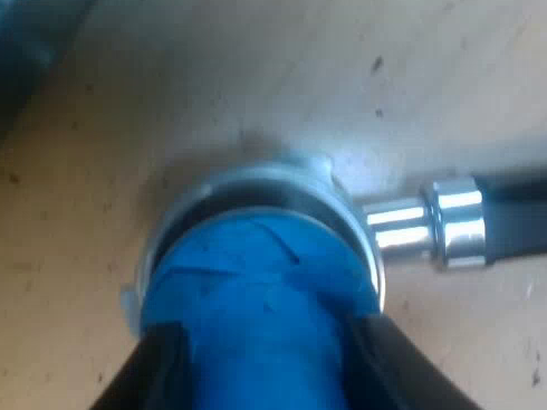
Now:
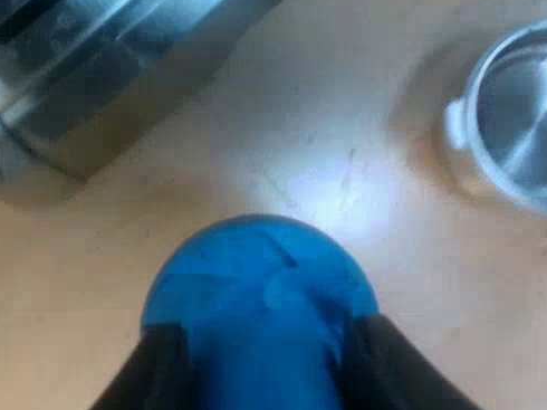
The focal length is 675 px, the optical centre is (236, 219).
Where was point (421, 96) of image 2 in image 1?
hidden
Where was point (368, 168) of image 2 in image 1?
hidden
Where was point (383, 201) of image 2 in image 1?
out of view
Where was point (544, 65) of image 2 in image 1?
hidden
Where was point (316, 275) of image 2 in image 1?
moved
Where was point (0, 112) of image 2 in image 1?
out of view
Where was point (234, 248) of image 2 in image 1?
moved
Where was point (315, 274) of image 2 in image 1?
moved
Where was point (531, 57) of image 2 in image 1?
hidden
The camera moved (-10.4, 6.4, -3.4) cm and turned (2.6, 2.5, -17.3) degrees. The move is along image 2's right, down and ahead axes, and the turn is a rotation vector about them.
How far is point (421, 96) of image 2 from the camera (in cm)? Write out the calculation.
In image 1: hidden, so can't triangulate
Depth by eye ≈ 23.2 cm
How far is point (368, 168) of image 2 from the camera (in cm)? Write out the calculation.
In image 1: hidden, so can't triangulate
Depth by eye ≈ 23.3 cm
